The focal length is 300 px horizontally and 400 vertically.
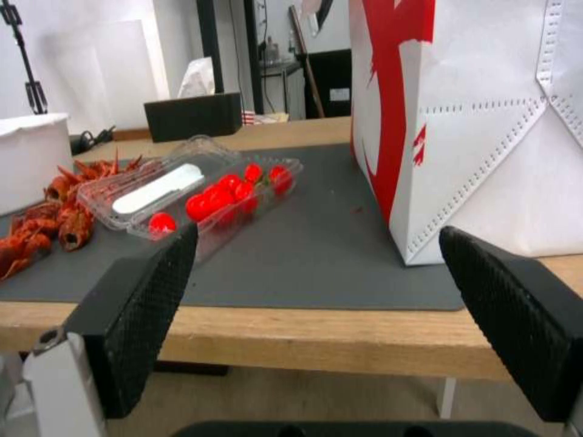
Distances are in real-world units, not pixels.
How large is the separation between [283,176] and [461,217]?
0.205m

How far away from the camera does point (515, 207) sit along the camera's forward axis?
229 millimetres

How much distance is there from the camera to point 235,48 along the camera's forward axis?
118.8cm

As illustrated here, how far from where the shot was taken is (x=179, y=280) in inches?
4.29

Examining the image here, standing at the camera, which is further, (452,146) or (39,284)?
(39,284)

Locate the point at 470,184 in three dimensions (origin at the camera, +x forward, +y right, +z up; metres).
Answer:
(0.224, 0.136, 0.020)

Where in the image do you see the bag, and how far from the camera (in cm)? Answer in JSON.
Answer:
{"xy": [480, 122], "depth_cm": 21.1}

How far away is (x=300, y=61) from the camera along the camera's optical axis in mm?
2480

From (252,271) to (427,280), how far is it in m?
0.151

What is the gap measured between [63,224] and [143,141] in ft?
1.768

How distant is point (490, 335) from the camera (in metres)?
0.097

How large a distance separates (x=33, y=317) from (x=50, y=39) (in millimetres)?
908

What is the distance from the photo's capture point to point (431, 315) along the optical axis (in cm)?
21.0

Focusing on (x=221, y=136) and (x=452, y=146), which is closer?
(x=452, y=146)

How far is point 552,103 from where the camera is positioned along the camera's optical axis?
207mm

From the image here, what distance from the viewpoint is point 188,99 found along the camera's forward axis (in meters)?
0.725

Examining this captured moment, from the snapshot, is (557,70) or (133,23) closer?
(557,70)

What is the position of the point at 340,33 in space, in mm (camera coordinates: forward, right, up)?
(2554, 407, 1217)
